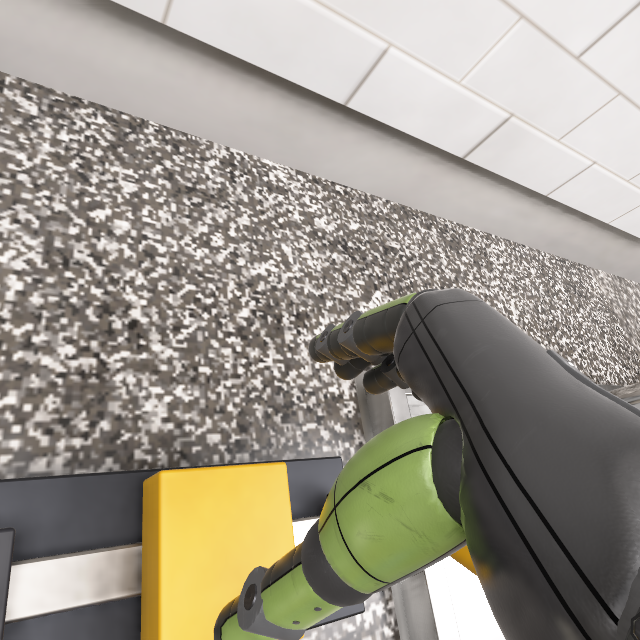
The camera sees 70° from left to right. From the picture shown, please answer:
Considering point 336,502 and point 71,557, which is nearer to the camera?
point 336,502

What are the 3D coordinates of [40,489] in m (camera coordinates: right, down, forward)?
(-0.142, 0.086, 0.229)

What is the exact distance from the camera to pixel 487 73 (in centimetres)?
54.7

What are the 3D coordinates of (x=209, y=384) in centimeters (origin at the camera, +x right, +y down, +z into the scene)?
(-8.2, 4.8, 33.6)

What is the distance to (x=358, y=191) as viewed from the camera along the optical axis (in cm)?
53.8

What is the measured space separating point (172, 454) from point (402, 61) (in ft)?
1.578

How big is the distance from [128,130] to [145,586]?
35.1cm

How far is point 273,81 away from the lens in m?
0.572

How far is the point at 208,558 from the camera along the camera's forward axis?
0.212m

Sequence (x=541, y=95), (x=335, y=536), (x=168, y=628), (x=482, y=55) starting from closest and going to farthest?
(x=335, y=536) → (x=168, y=628) → (x=482, y=55) → (x=541, y=95)

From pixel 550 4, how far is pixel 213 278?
1.509 ft

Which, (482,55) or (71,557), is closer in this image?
(71,557)

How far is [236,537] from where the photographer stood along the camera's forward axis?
222mm

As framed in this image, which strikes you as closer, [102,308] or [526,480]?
[526,480]

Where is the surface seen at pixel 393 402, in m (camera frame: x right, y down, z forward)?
(0.063, 0.071, 0.387)

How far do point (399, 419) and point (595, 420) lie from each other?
0.314 m

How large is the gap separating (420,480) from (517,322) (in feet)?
1.881

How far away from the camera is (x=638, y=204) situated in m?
0.866

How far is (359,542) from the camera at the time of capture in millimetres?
101

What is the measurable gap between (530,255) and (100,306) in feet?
2.087

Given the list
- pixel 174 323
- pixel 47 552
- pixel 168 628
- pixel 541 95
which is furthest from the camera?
pixel 541 95

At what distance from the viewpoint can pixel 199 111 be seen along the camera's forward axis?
0.597 meters

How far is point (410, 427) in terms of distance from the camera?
0.329 feet
